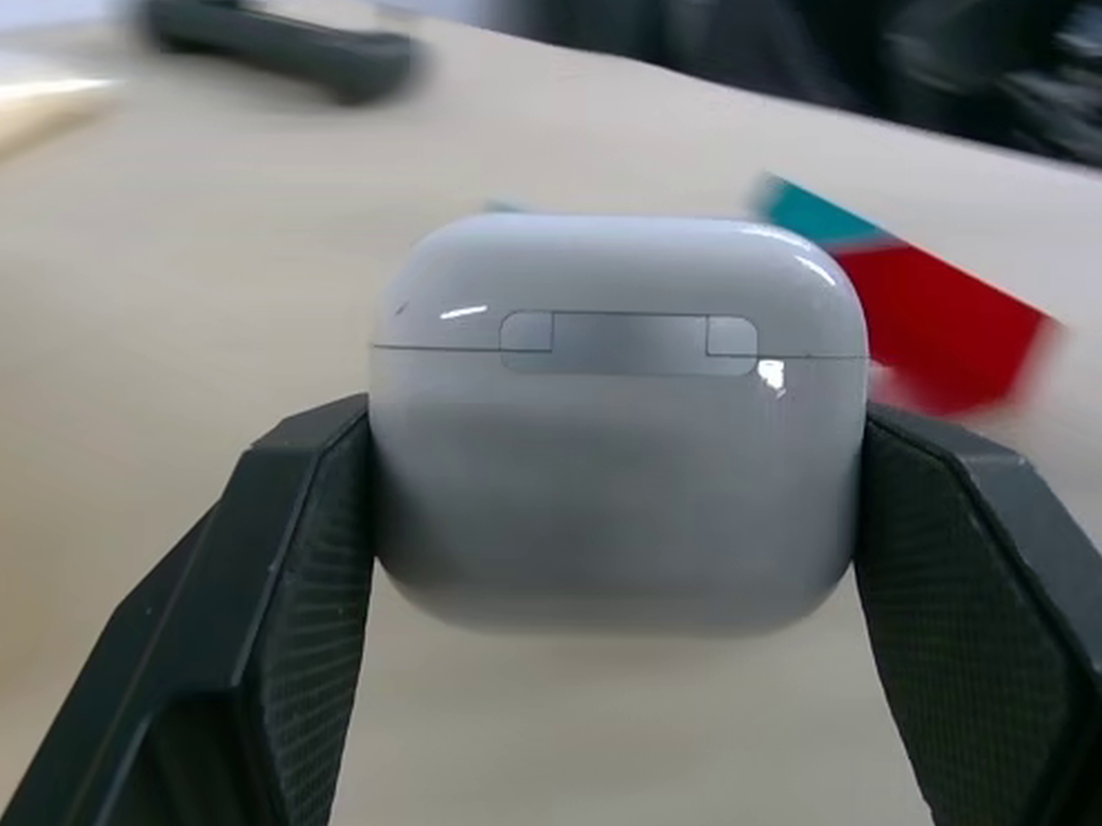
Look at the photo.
Operator: Width across the white case at (620, 401), please.
[A] 17 cm [B] 5 cm [C] 3 cm [D] 9 cm
Robot: [B]
